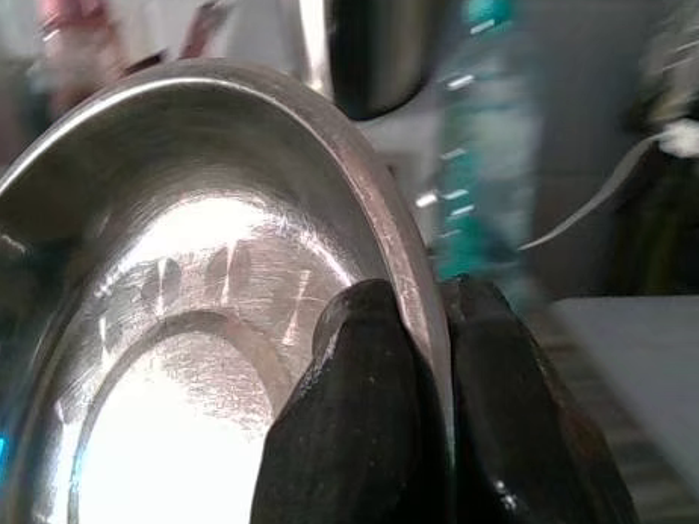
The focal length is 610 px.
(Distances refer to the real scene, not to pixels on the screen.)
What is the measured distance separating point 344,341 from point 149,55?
799 millimetres

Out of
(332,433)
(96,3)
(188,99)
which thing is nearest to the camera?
(332,433)

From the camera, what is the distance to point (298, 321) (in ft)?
0.44

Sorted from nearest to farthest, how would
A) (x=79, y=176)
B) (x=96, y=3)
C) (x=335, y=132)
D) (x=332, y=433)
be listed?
1. (x=332, y=433)
2. (x=335, y=132)
3. (x=79, y=176)
4. (x=96, y=3)

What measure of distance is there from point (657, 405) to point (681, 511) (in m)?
0.09

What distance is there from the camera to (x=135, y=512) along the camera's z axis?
14.6 centimetres

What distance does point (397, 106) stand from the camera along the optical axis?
588 mm

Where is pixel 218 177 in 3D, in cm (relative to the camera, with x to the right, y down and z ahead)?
(-3.1, -2.0, 14.9)

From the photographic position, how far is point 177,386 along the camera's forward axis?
0.15 m

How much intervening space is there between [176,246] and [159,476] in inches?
2.26

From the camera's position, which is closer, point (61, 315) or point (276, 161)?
point (276, 161)

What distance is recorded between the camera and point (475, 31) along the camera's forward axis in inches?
15.34

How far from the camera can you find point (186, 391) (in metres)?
0.15

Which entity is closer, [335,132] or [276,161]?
[335,132]

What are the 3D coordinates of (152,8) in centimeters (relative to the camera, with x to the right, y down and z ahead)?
(-24.3, -31.3, 77.5)

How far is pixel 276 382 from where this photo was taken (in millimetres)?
132

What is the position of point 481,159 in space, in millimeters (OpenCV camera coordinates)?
(83, -63, 381)

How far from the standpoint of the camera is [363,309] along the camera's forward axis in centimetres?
7.8

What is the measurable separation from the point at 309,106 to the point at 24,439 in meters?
0.13

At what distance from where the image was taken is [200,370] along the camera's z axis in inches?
5.81

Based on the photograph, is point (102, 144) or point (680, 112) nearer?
point (102, 144)

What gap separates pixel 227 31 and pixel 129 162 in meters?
0.53

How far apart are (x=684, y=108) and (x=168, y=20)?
607 millimetres
